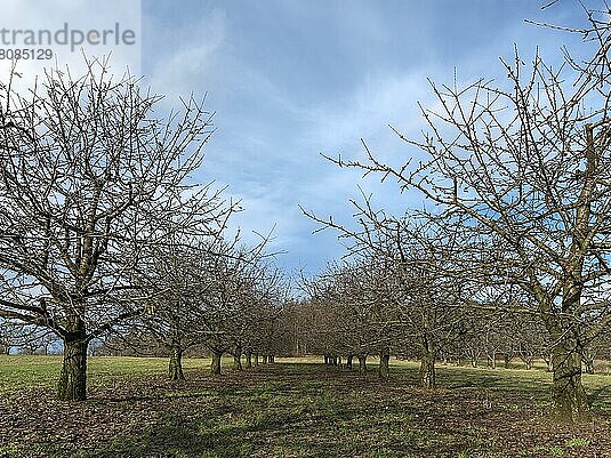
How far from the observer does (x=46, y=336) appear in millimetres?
8034

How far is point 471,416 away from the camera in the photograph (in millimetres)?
11253

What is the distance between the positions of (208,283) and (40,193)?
3.11 metres

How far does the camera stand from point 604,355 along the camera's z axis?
36.4 ft

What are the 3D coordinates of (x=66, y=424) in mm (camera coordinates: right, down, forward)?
(-4206, 3444, 9153)

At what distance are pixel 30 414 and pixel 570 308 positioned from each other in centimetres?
966

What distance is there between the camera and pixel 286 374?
25.8m

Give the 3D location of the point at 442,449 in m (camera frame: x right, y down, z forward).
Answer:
(2.01, 3.23, 7.55)

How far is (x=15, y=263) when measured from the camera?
3.32 metres

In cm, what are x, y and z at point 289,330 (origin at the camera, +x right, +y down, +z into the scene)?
(-117, 745, 3783)

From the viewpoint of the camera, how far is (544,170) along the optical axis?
4654mm

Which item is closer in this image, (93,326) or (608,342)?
(93,326)

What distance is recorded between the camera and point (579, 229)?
4.79 meters

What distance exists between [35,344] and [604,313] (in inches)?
295

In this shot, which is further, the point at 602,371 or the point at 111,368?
the point at 602,371

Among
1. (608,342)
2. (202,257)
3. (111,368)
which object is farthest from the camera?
(111,368)

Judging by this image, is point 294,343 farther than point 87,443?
Yes

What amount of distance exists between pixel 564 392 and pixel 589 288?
4.06 meters

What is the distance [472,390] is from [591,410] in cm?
858

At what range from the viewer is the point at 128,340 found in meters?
7.82

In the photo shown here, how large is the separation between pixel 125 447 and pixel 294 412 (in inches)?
165

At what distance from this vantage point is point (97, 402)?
11.6 meters

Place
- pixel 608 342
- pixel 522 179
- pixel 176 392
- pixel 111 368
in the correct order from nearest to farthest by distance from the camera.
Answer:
pixel 522 179, pixel 608 342, pixel 176 392, pixel 111 368
